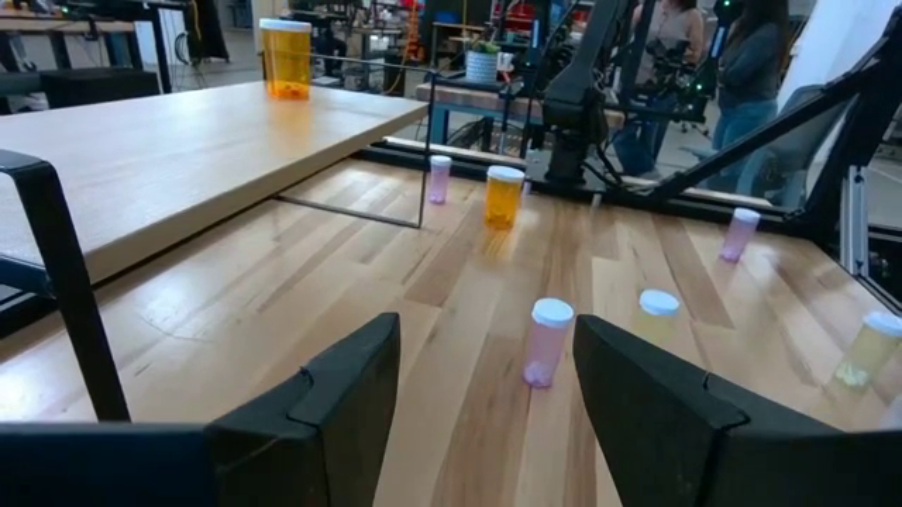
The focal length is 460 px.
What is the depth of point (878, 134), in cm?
58.4
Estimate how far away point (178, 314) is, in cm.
36.1
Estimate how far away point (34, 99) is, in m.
2.90
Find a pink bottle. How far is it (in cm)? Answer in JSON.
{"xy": [548, 342], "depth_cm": 30.8}
